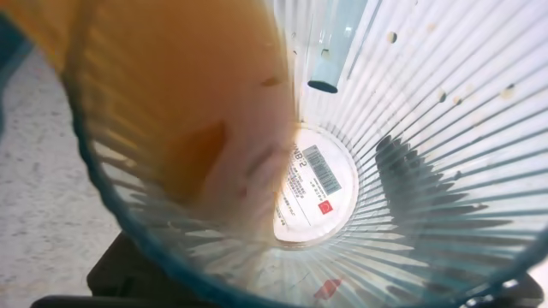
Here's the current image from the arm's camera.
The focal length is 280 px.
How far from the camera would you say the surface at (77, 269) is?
Close to 26.9cm.

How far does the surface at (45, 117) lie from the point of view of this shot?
Maybe 22.9cm.

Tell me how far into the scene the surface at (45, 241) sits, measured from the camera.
Maybe 24.0cm.

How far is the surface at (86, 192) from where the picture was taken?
The surface at (86, 192) sits about 27.4cm away.

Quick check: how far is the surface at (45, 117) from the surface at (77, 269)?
Around 14.9cm, point to point.

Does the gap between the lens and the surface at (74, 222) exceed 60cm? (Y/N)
N

